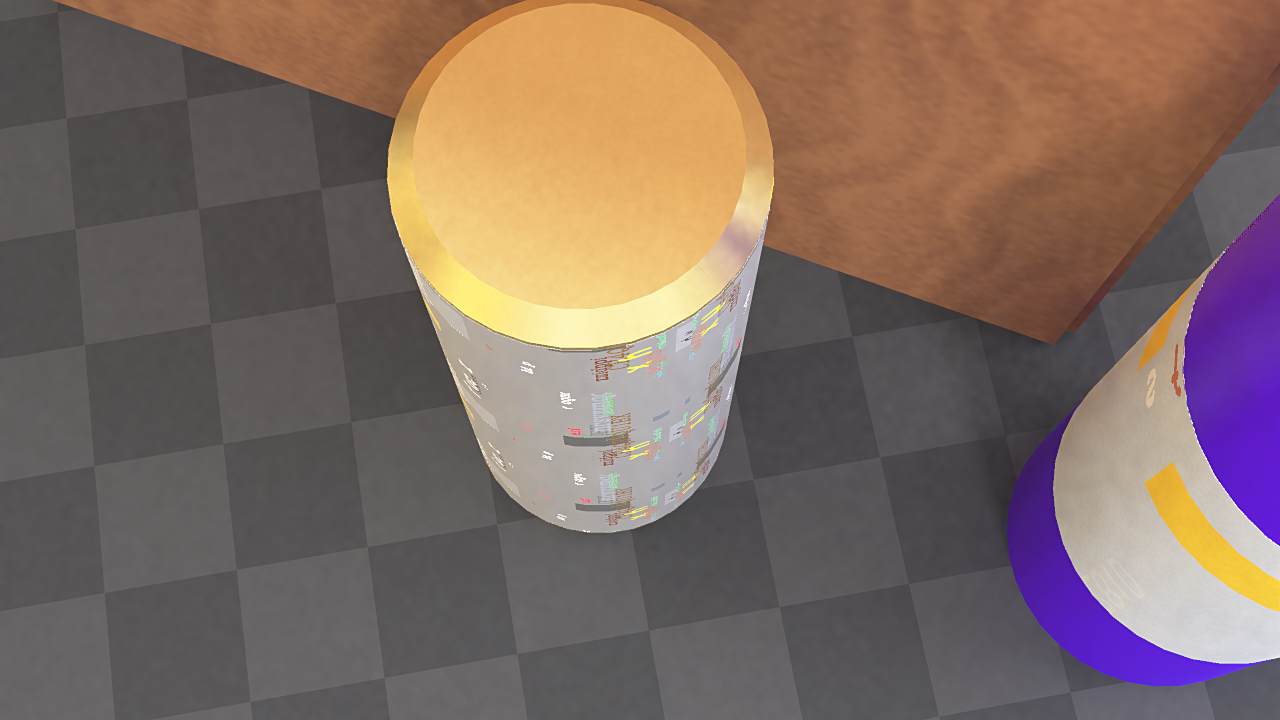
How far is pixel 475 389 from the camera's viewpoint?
25.8 cm

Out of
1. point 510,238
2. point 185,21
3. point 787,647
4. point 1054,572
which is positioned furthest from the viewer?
point 185,21

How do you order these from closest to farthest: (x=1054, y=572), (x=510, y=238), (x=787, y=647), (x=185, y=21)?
(x=510, y=238), (x=1054, y=572), (x=787, y=647), (x=185, y=21)

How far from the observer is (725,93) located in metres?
0.22

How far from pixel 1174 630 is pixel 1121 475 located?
37 mm

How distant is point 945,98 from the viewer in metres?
0.27

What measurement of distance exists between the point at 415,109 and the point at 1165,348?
0.377 ft

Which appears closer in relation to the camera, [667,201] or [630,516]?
[667,201]

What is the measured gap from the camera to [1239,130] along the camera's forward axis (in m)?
0.25

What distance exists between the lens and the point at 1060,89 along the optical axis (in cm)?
25.4

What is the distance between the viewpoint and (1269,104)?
0.37 meters

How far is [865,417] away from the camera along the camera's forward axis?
0.35m

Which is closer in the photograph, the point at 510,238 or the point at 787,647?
the point at 510,238

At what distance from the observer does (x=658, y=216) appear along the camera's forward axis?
8.48 inches

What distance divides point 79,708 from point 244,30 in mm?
146

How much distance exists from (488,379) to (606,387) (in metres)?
0.02

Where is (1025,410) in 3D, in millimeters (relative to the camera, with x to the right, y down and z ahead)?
(82, 11, 346)

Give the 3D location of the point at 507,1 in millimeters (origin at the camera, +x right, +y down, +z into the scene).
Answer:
(-24, -65, 294)

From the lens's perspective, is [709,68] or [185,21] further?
[185,21]

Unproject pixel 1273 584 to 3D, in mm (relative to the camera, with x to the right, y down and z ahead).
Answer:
(91, 32, 234)

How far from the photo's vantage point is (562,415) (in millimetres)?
247

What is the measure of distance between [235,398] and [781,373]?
0.12m

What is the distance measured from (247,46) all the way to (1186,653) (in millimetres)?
232
